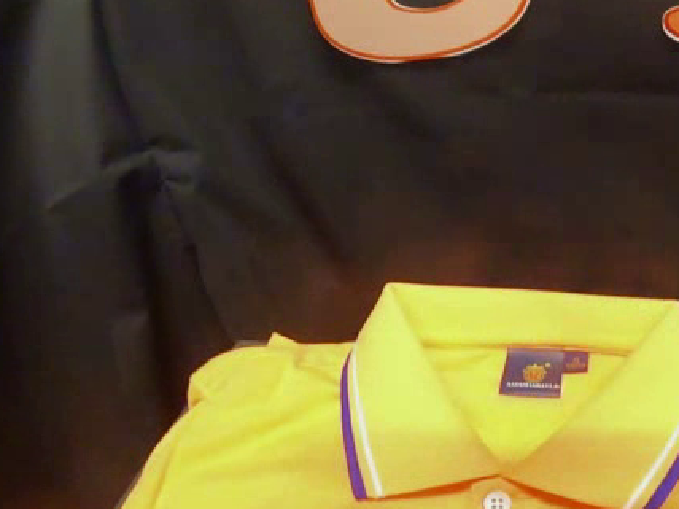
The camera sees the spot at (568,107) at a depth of 0.534 m.
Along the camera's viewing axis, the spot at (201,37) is 0.665 m out.
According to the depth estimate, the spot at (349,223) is 0.747 m from the camera.
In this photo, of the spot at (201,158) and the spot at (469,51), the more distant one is the spot at (201,158).
